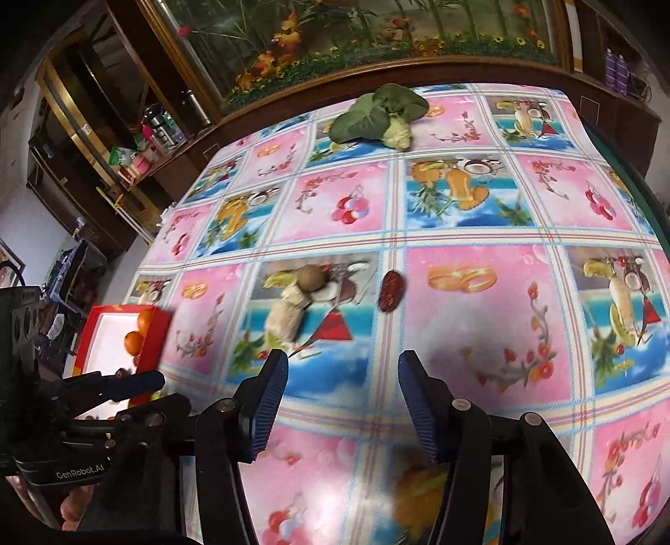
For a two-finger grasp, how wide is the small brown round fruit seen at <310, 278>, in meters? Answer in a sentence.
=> The estimated width of the small brown round fruit seen at <310, 278> is 0.023 m.
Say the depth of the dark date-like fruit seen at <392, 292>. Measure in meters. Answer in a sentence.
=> Along the camera's viewing axis, the dark date-like fruit seen at <392, 292> is 0.180 m out.
